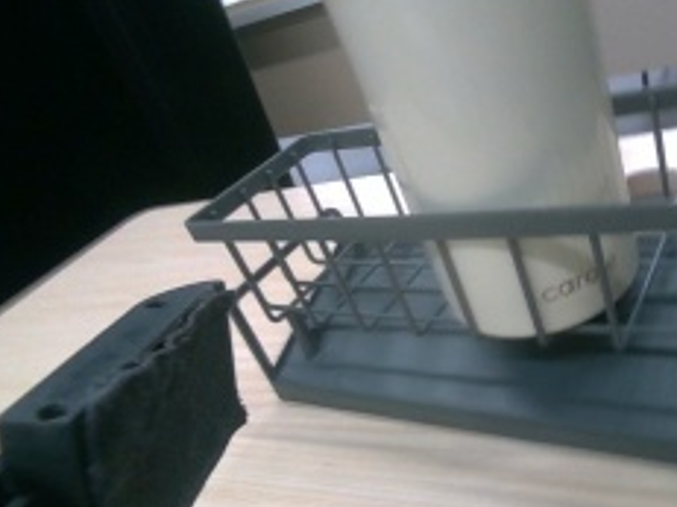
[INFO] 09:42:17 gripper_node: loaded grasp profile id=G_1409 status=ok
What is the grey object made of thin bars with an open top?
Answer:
A wire basket
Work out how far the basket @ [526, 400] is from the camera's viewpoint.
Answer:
24.8 centimeters
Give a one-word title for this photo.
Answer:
Tabletop
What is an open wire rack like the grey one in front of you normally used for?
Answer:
It is used for holding and organising items.
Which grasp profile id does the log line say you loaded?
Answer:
G_1409
